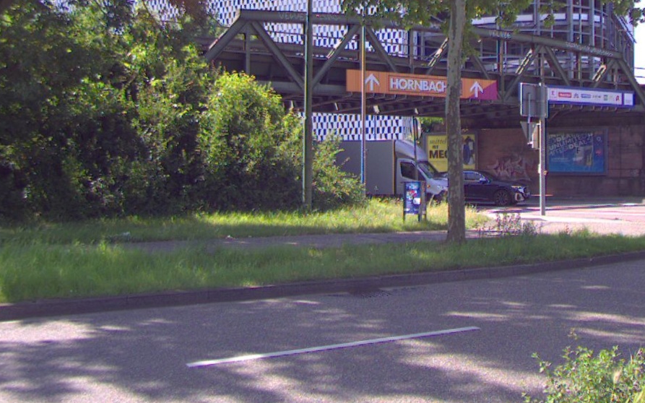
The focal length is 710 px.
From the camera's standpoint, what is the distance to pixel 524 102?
25.0m

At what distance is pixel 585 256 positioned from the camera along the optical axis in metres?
12.5

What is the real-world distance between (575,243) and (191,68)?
16.0m

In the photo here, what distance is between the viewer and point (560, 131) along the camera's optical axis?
4476 cm

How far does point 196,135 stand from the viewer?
22.2 m

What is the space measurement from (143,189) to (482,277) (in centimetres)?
1262

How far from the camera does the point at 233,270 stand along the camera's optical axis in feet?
32.9

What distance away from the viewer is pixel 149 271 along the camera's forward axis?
32.4 feet

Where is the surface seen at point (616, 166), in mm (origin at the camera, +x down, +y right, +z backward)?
(-2079, 18308, -43499)

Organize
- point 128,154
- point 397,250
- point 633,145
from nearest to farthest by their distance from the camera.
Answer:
point 397,250 < point 128,154 < point 633,145

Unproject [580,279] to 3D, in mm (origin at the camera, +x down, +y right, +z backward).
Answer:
(1078, 3716, -10182)

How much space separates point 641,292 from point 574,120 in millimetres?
38056

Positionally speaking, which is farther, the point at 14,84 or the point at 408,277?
the point at 14,84

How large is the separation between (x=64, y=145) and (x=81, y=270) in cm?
1295

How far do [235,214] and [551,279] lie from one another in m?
11.5

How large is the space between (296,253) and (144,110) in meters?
12.6

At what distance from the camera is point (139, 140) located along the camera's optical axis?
22.2 metres

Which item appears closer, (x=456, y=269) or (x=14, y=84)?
(x=456, y=269)

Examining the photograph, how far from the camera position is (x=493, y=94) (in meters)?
37.8

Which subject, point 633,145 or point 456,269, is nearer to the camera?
point 456,269

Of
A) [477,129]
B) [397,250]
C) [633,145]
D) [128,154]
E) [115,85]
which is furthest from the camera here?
[477,129]

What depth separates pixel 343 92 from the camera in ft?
116

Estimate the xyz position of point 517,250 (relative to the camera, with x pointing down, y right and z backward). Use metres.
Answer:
(0.79, 3.30, -11.98)
